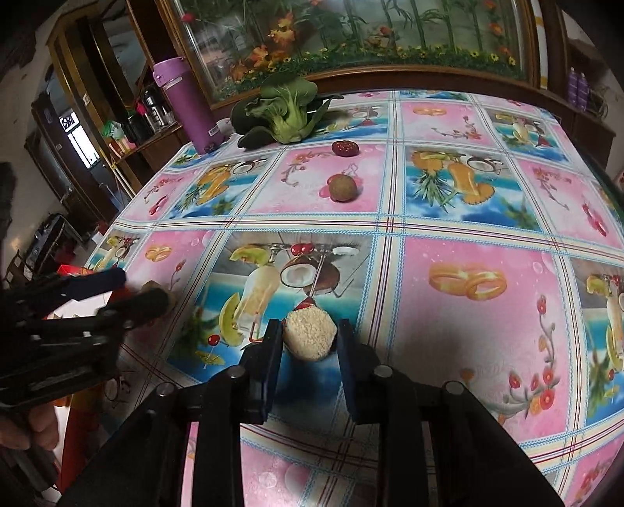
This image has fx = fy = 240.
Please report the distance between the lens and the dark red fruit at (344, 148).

23.2 cm

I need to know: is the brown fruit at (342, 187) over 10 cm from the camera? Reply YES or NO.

YES

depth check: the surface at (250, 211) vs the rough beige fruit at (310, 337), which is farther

the surface at (250, 211)

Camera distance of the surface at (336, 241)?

16.7 cm

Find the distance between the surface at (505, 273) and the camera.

11.5 cm

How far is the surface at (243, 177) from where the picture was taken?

27.3 cm

